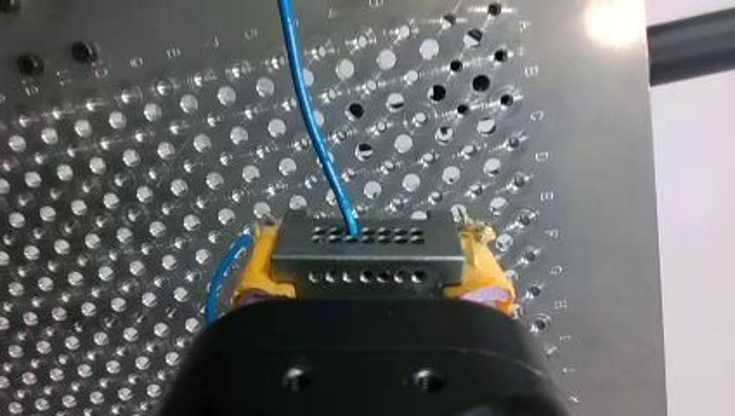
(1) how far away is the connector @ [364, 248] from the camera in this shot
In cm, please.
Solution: 11.9 cm from the camera.
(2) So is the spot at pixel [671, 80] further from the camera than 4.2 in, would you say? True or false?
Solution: True
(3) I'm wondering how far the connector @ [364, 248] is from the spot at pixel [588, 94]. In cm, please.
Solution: About 17.0 cm.
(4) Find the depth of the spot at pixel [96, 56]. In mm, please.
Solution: It's 256 mm away.
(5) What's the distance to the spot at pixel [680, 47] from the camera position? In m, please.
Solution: 0.257 m.
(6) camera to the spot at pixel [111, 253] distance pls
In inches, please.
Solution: Close to 11.5 in.
